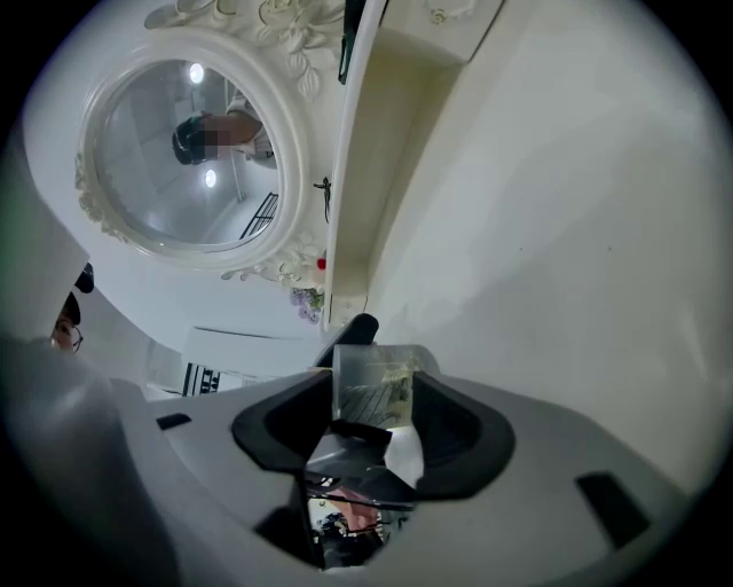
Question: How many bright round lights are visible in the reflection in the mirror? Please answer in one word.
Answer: Two

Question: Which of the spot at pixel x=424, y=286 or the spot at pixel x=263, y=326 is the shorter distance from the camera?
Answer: The spot at pixel x=424, y=286 is in front.

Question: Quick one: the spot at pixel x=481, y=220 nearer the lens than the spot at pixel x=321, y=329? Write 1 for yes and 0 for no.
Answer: 1

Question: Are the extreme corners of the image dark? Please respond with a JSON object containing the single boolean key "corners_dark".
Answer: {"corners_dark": true}

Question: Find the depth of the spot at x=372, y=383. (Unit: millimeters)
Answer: It's 95 millimetres away.

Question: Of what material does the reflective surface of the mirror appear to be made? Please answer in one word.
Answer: Glass

